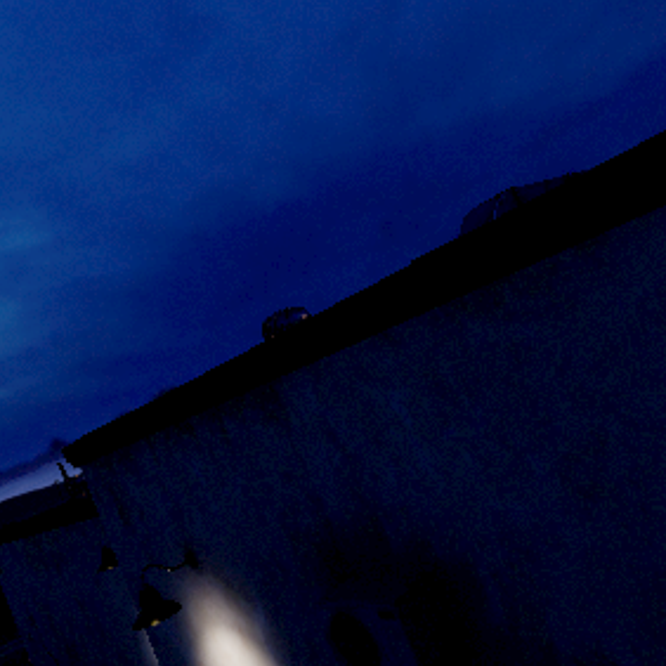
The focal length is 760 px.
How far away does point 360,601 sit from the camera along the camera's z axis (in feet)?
15.0

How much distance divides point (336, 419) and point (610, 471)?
182cm

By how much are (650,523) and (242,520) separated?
337 centimetres

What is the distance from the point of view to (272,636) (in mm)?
6163

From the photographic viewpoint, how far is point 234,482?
5.96 metres

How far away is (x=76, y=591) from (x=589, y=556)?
12.1 meters

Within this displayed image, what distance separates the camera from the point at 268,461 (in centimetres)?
557

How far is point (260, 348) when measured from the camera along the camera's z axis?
5.15 meters

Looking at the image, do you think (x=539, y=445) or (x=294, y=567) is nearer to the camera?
(x=539, y=445)

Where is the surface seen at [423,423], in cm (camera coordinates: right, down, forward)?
(52, 54, 440)

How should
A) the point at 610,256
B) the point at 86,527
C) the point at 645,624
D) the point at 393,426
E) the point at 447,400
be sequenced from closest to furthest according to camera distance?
the point at 610,256 < the point at 645,624 < the point at 447,400 < the point at 393,426 < the point at 86,527

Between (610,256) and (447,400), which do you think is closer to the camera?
(610,256)

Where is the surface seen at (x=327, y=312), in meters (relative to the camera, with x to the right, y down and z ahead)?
(-0.04, -0.11, 4.61)

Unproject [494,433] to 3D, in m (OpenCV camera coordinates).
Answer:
(0.86, 0.55, 4.07)

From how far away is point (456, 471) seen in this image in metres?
4.32

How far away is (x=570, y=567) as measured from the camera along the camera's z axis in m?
3.95

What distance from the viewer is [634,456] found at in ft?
11.6

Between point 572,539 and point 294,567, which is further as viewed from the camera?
point 294,567

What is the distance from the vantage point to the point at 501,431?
403 centimetres

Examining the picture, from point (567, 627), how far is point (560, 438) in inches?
42.8

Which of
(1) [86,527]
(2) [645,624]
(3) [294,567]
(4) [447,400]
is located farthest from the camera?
(1) [86,527]

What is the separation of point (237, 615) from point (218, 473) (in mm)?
1375

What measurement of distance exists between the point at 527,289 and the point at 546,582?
160 cm
